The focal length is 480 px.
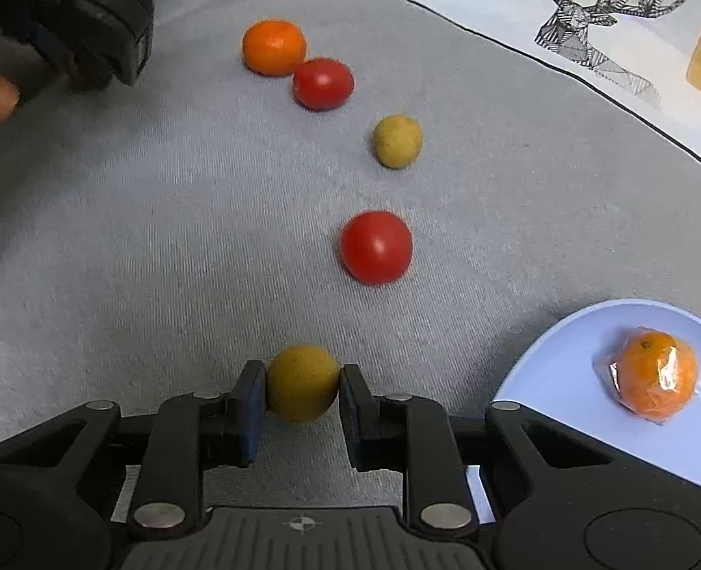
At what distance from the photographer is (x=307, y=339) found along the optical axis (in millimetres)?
198

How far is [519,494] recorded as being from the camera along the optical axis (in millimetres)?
71

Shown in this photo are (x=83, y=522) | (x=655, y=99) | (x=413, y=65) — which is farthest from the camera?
(x=655, y=99)

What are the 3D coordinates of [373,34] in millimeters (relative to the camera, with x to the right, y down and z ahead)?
(19, -176, 311)

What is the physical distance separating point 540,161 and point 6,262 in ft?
0.980

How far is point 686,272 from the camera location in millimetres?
247

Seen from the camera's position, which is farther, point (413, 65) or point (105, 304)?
point (413, 65)

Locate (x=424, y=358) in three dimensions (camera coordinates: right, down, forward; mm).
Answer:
(31, 31, 202)

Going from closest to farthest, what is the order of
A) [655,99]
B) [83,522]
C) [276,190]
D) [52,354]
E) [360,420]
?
[83,522] → [360,420] → [52,354] → [276,190] → [655,99]

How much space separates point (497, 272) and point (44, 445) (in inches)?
8.09

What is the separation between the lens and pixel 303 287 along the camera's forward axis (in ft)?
0.689

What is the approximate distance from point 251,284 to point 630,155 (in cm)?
26.9

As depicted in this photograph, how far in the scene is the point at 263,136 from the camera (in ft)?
0.821

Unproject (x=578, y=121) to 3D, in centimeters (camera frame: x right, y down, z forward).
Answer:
(16.1, -11.1, 29.9)

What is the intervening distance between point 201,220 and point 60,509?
179 mm

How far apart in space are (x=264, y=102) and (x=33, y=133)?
14.1cm

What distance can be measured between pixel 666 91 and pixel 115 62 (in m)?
0.433

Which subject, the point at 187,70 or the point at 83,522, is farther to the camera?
the point at 187,70

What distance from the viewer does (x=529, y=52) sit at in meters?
0.336

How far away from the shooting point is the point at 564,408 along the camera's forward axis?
0.193m

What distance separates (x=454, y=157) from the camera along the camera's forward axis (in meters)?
0.264

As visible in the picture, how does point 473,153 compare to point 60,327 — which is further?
point 473,153

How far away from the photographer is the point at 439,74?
30.0 centimetres
